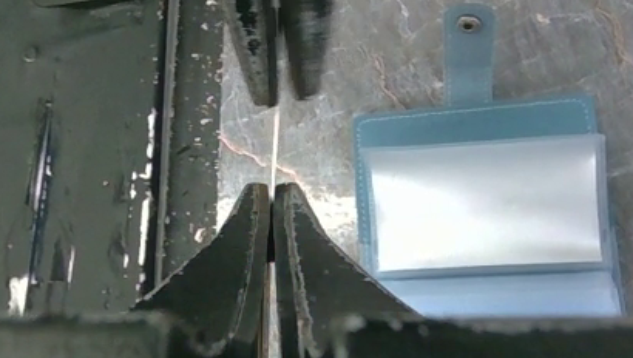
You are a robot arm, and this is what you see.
Find the distance between point x=397, y=258 and the camera. Answer in mm.
287 mm
Which sits further from the lens, point x=110, y=51 or point x=113, y=349?
Point x=110, y=51
How far away does point x=175, y=59 sit from the point where this was shot, in mm?
357 mm
Determine the distance from point x=144, y=209 to point x=397, y=258. Answer in mm.
129 mm
Of point x=144, y=209 and point x=530, y=136, which one is farther from the camera?
Point x=144, y=209
camera to point x=252, y=304 distance pls
Answer in mm.
82 mm
Work out how far point x=113, y=349 is from point x=252, y=304. Answer in mm.
49 mm
